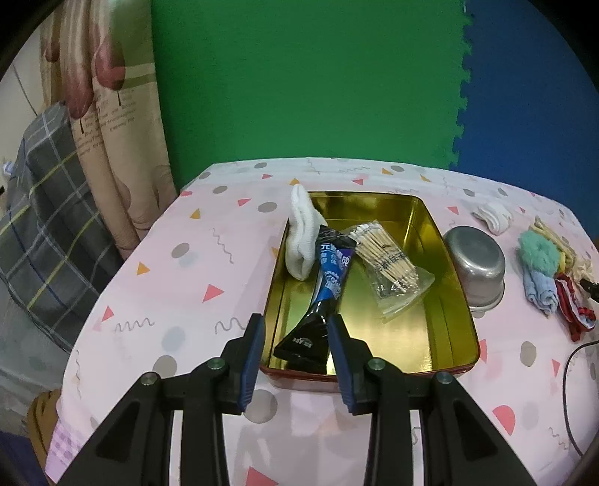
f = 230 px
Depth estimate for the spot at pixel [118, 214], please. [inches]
15.3 in

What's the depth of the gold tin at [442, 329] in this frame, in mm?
188 mm

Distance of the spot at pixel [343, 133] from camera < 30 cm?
Nope

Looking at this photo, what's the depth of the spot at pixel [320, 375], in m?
0.142 m

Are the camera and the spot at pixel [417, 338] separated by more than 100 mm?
Yep

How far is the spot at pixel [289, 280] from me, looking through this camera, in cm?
25.3 cm

